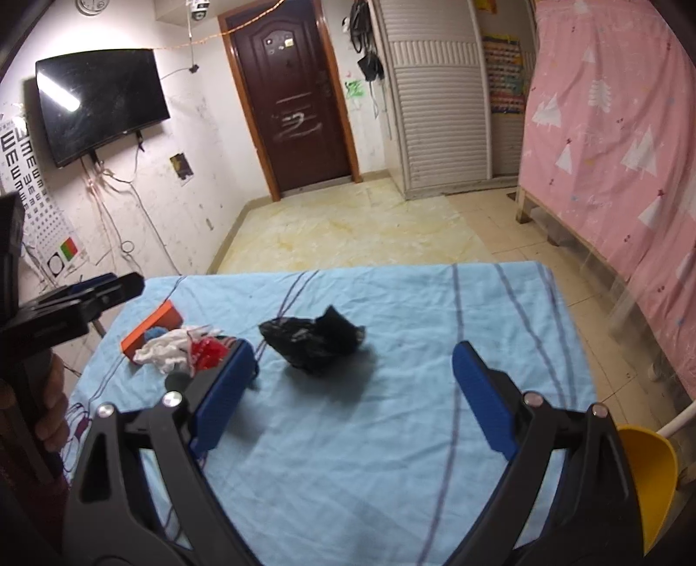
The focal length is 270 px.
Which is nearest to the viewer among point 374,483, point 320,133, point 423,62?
point 374,483

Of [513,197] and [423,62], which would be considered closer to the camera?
[423,62]

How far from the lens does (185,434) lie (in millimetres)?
52

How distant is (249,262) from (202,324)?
1633mm

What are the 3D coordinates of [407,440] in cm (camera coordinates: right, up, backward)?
(3.5, -10.5, -14.4)

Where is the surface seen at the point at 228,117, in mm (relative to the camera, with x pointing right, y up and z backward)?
(-1142, 1440, -1962)

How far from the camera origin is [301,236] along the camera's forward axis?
1897 millimetres

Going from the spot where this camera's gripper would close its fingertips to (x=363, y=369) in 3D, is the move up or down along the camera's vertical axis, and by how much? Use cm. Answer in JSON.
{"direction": "down", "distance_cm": 3.5}

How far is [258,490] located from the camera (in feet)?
0.416

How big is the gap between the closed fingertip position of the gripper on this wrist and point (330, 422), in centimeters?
7.5

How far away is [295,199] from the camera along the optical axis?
2.474 meters

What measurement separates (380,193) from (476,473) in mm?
2244

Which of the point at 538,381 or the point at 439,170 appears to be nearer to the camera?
the point at 538,381

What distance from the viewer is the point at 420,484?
12.0 cm

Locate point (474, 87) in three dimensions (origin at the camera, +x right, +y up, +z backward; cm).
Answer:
(88.5, 135.7, -144.0)

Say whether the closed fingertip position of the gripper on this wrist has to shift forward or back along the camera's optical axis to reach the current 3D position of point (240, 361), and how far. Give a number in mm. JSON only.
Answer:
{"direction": "back", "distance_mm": 40}

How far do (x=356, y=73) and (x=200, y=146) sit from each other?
1435 millimetres

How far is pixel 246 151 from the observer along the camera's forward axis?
2214mm

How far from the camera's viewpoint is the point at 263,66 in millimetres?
1777

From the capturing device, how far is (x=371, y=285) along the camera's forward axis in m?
0.255

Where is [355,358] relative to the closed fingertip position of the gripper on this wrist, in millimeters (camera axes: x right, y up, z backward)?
(1, -28, -72)

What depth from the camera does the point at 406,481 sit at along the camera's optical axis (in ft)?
0.404

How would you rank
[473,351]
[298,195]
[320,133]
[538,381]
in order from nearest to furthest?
[473,351]
[538,381]
[320,133]
[298,195]

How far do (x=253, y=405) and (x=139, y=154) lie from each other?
1576 mm

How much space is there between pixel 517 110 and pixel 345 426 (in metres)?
2.410

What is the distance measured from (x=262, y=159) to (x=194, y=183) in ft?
2.749
